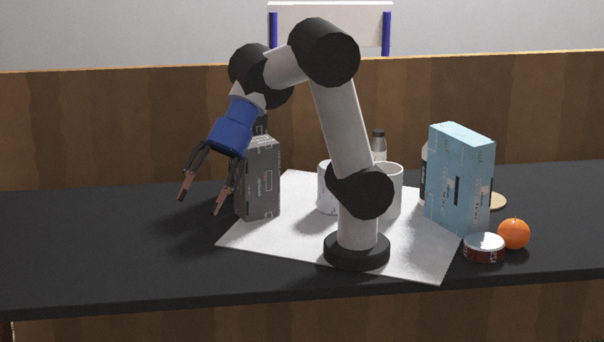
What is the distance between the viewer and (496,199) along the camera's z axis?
227.6 cm

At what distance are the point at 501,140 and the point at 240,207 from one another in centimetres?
83.3

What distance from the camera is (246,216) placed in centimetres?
215.3

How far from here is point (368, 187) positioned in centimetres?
189.7

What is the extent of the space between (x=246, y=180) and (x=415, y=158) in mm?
652

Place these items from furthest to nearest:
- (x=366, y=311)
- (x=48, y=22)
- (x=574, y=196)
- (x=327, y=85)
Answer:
(x=48, y=22), (x=366, y=311), (x=574, y=196), (x=327, y=85)

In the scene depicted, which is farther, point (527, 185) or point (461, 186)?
point (527, 185)

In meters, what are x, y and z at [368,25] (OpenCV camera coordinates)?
(0.223, -0.489, 3.286)

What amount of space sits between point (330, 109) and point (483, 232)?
1.519ft

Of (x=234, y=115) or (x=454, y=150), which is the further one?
(x=454, y=150)

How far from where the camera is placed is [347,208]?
189.9 centimetres

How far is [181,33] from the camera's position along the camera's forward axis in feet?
16.845

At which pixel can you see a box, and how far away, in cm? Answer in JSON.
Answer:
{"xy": [459, 179], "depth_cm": 206.4}

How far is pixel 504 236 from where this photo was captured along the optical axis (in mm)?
2034

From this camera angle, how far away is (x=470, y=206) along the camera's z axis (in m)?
2.055

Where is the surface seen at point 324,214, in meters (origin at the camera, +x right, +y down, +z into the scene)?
(0.050, 0.097, 2.201)

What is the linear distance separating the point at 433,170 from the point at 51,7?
3.416 meters

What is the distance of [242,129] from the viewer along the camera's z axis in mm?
1872
